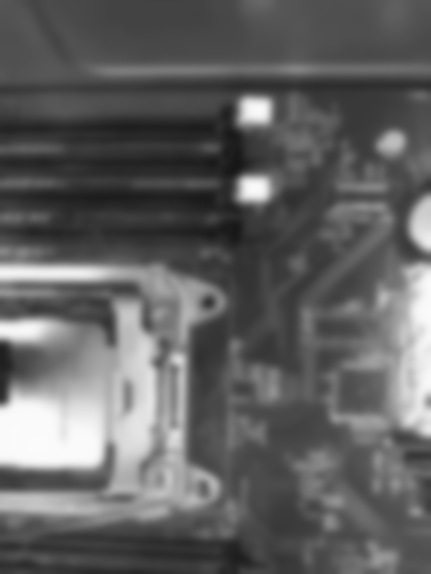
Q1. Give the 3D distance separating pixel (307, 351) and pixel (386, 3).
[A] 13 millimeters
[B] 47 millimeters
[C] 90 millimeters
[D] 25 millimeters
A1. [C] 90 millimeters

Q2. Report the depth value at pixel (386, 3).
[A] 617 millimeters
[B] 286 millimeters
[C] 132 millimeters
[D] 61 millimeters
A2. [C] 132 millimeters

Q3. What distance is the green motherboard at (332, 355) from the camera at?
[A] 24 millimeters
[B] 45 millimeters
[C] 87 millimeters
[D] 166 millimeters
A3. [D] 166 millimeters

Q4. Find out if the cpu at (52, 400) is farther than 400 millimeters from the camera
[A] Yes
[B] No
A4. [B] No

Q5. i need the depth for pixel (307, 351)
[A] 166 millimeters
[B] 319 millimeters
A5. [A] 166 millimeters

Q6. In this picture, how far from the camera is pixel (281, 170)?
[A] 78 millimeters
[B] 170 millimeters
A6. [B] 170 millimeters

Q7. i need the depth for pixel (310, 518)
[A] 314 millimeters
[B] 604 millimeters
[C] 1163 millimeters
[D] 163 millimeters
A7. [D] 163 millimeters

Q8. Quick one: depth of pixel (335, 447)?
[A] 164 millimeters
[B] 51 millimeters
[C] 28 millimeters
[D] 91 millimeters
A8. [A] 164 millimeters

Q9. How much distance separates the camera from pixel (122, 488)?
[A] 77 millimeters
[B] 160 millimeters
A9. [B] 160 millimeters

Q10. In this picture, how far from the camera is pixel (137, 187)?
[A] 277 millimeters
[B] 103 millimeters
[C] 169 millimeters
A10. [C] 169 millimeters

